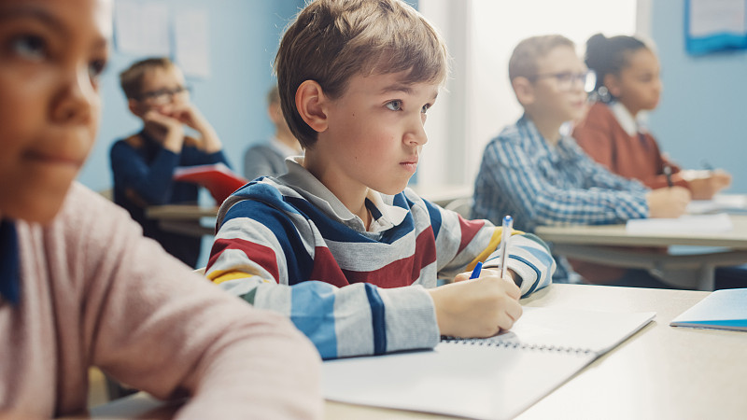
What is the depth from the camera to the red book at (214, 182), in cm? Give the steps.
Opposite edges: (177, 168), (227, 198)
Real span across the view ≈ 17.2 cm
Apparent span = sqrt((227 - 177)^2 + (198 - 168)^2) = 58 px
Focal length ≈ 700 px
Depth = focal length * real span / apparent span = 700 * 17.2 / 58 = 207.6 cm
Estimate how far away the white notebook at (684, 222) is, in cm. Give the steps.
Opposite edges: (625, 227), (731, 223)
Real span across the view ≈ 29.9 cm
Apparent span = sqrt((731 - 625)^2 + (227 - 223)^2) = 106 px
Depth = focal length * real span / apparent span = 700 * 29.9 / 106 = 197.5 cm
